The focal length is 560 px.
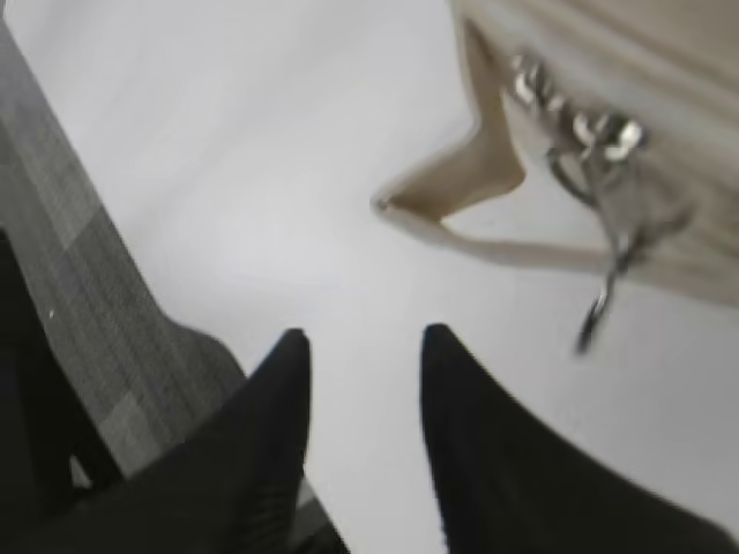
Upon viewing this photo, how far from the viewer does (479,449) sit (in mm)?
75

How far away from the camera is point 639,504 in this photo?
6.2cm

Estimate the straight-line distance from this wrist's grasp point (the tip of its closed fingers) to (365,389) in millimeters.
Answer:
86

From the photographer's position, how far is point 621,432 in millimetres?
167

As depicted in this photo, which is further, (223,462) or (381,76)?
(381,76)

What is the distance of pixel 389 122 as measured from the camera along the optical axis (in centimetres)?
21.2

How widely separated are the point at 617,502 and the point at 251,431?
0.048 m

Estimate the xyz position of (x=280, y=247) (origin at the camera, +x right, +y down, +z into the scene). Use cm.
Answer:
(-3.7, -0.3, 22.7)

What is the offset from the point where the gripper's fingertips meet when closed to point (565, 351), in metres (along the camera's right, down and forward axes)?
(0.061, 0.004, 0.055)

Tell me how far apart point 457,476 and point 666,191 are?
4.91 inches

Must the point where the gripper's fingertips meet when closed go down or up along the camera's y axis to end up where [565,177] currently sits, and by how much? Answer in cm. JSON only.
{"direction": "up", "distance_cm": 5.1}

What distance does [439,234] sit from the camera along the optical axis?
0.652 feet

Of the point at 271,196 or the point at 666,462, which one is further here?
the point at 271,196

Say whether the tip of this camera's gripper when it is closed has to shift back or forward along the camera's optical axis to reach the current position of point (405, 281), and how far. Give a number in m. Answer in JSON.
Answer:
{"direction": "forward", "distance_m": 0.081}

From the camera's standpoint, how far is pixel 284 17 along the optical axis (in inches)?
9.47

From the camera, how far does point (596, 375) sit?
17.2 centimetres

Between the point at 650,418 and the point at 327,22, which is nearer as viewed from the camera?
the point at 650,418

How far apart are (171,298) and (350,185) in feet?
0.321

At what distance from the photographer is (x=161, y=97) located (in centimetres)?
26.7

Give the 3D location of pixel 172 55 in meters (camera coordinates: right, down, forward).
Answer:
(-0.093, -0.093, 0.266)

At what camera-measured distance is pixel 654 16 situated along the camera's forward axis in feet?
0.597

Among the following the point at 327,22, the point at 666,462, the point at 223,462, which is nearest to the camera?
the point at 223,462

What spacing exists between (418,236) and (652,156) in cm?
7.8

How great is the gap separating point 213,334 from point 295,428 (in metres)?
0.146

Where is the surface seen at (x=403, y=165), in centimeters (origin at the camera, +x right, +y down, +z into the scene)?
(1.2, -3.3, 20.8)

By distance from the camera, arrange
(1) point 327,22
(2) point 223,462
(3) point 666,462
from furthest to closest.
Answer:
(1) point 327,22 → (3) point 666,462 → (2) point 223,462

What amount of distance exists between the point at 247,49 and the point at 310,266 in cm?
10.2
